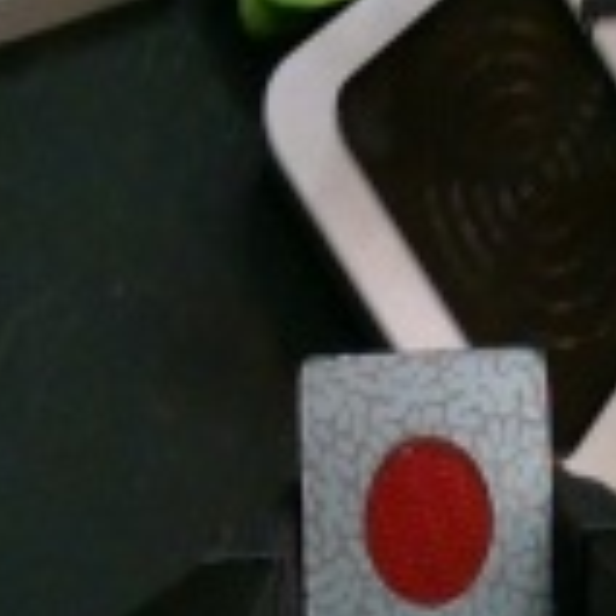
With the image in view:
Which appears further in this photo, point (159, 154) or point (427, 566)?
point (159, 154)

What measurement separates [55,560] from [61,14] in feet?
0.394

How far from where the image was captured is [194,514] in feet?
0.843

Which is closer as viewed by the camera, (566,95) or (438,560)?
(438,560)

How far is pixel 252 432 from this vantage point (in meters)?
0.269

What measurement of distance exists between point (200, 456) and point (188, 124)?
0.078 meters

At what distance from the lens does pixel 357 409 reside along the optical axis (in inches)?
4.92

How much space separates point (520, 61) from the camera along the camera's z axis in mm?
298

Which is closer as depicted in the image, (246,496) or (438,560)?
(438,560)

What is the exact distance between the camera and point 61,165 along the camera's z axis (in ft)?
0.882

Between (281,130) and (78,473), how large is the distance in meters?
0.090

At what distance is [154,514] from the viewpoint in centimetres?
25.3

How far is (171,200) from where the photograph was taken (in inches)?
10.96

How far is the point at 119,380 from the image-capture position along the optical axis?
10.20 inches

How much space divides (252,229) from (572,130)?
108 mm

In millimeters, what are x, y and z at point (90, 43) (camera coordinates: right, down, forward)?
(-65, -59, 282)

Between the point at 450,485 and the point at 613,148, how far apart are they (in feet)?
0.678

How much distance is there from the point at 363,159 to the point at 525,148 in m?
0.058

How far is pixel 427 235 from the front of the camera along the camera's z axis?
26.9cm

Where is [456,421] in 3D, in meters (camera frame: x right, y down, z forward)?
(0.020, 0.012, 0.124)

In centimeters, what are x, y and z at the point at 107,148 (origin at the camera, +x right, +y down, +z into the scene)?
(-5.9, -3.5, 27.6)
